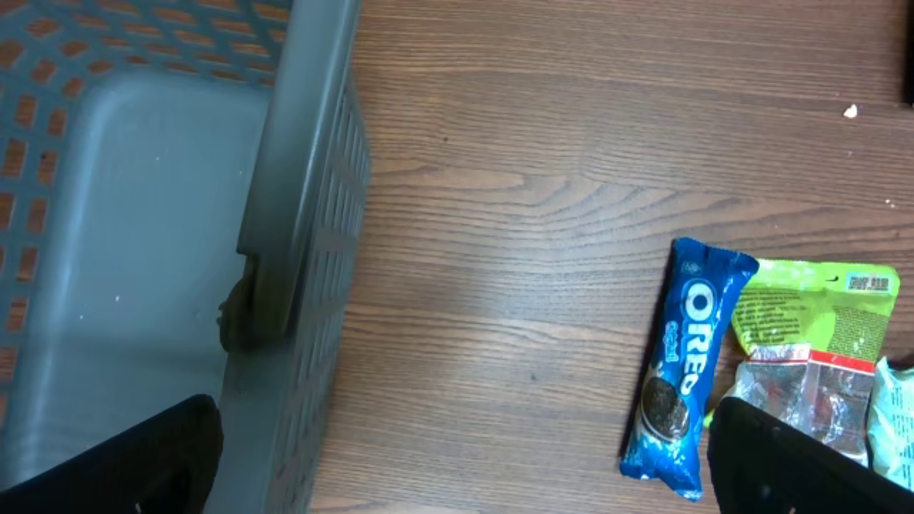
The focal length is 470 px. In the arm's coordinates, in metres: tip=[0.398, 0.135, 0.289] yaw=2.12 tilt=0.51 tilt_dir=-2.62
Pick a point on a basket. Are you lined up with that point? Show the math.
Basket: at (186, 172)
Spot straight below the gripper: (450, 316)
Error right in the image ≈ -0.222 m
Error up in the image ≈ 0.117 m
Image right, in the arm's axes = (cos(yaw), sin(yaw)) = (cos(2.12), sin(2.12)) = (-0.522, 0.853)
Image up, in the arm's axes = (-sin(yaw), cos(yaw)) = (-0.853, -0.522)
Move = error right * image right + error up * image up = -0.222 * (-0.522, 0.853) + 0.117 * (-0.853, -0.522) = (0.016, -0.250) m
Goal = tip + move = (0.398, 0.135) + (0.016, -0.250) = (0.414, -0.115) m
Distance to move = sqrt(0.016^2 + (-0.250)^2) = 0.251 m
Lined up (within 0.02 m)? 0.251 >= 0.02, so no
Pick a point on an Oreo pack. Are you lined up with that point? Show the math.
Oreo pack: at (711, 270)
Spot straight below the gripper: (450, 316)
Error right in the image ≈ 0.205 m
Error up in the image ≈ 0.041 m
Image right, in the arm's axes = (cos(yaw), sin(yaw)) = (cos(2.12), sin(2.12)) = (-0.522, 0.853)
Image up, in the arm's axes = (-sin(yaw), cos(yaw)) = (-0.853, -0.522)
Move = error right * image right + error up * image up = 0.205 * (-0.522, 0.853) + 0.041 * (-0.853, -0.522) = (-0.142, 0.153) m
Goal = tip + move = (0.398, 0.135) + (-0.142, 0.153) = (0.256, 0.288) m
Distance to move = sqrt((-0.142)^2 + 0.153^2) = 0.209 m
Lined up (within 0.02 m)? 0.209 >= 0.02, so no
